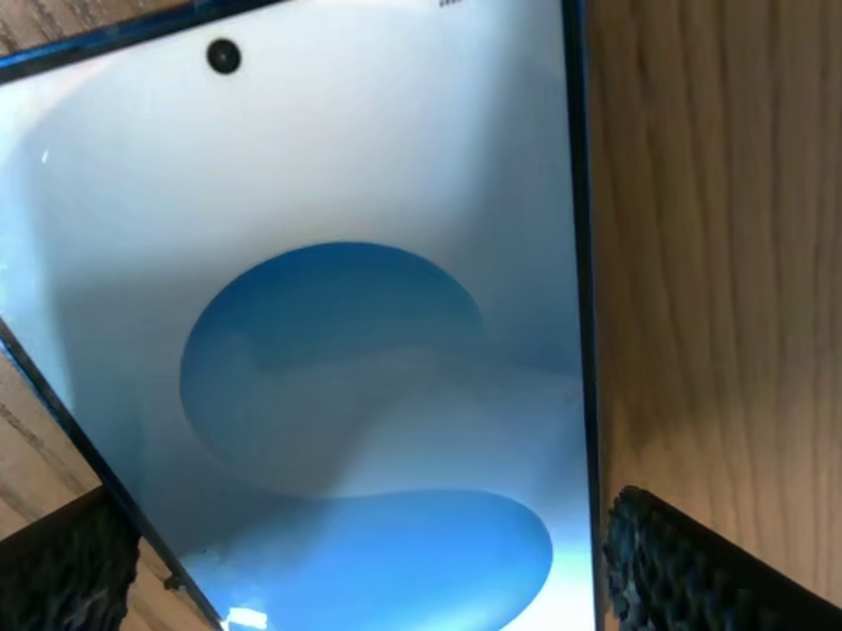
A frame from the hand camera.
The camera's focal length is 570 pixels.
Operator: Check whether the phone near (241, 198) sits less than 3 cm away from the jaw tips. True or false?
Robot: false
